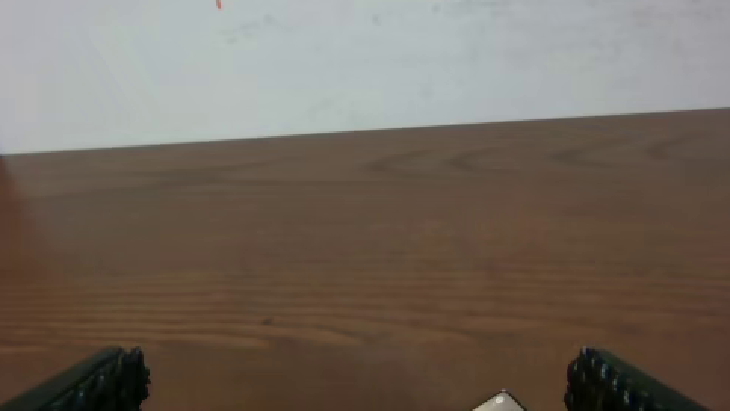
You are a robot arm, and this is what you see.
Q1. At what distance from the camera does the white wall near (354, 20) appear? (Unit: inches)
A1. approximately 21.7 in

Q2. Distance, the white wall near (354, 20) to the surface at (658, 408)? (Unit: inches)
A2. approximately 21.2 in

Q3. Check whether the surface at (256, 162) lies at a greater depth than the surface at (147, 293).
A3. yes

